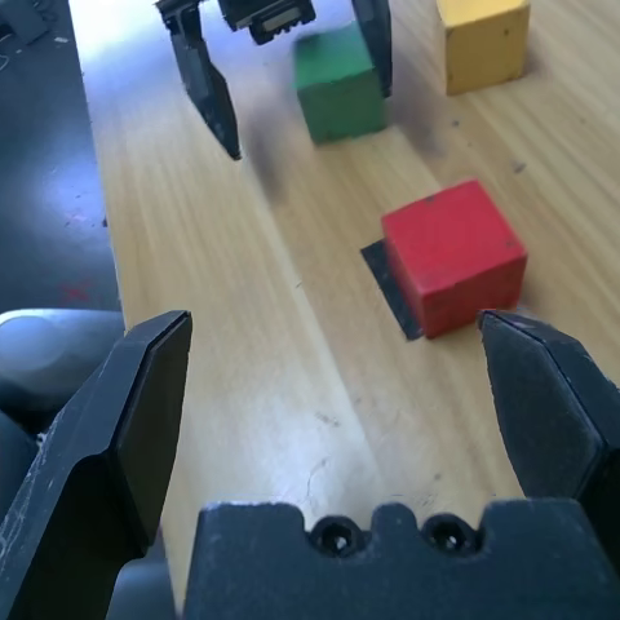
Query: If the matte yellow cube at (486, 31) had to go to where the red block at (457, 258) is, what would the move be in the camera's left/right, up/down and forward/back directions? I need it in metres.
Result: left by 0.04, down by 0.12 and back by 0.06
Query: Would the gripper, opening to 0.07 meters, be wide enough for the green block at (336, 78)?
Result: yes
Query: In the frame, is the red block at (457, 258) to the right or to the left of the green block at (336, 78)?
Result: right
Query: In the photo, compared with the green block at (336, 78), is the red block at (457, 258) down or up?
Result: down
